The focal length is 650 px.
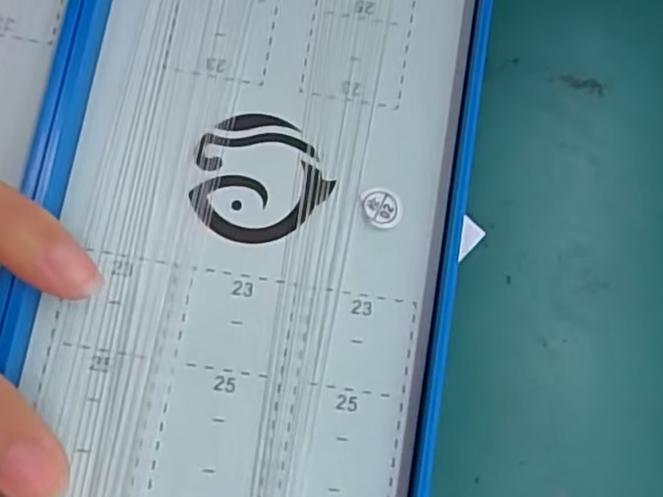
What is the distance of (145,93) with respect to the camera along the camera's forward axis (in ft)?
0.47

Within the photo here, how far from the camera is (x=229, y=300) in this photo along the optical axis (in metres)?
0.14

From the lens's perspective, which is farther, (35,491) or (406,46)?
(406,46)

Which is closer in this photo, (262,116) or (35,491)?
(35,491)

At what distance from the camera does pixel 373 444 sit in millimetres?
133

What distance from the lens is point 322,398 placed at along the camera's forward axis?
13.5 cm

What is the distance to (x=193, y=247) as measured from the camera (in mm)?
138

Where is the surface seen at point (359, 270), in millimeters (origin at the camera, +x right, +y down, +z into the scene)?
(6, 5, 139)

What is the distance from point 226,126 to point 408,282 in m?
0.05

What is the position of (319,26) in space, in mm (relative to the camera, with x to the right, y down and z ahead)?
(-3, -51, 148)

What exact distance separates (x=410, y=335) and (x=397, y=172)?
0.04 m

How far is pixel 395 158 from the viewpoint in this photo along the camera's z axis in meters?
0.14

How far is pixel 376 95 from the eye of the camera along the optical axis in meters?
0.14

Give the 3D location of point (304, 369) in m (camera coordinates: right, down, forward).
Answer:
(-0.006, 0.025, 0.135)

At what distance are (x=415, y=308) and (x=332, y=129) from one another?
4.4cm

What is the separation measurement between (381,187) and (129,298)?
2.31 inches

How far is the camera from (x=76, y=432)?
130mm

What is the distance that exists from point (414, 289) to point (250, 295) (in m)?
0.04

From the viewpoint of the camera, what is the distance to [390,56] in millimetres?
148

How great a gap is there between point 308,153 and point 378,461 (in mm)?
67
